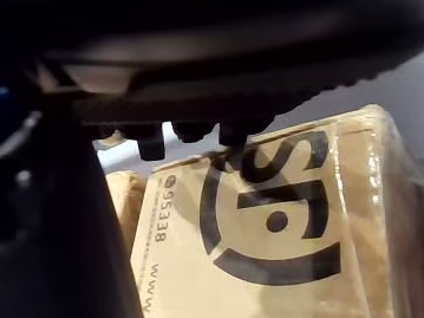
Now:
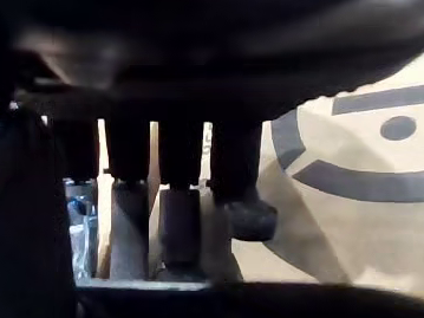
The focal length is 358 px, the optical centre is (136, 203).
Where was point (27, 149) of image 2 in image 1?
on the gripper
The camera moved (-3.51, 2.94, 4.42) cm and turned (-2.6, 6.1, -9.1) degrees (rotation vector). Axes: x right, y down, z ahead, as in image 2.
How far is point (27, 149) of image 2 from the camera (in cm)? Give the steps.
Match in image 1: it moves with the camera, so can't triangulate
Estimated depth ~ 5.6 cm
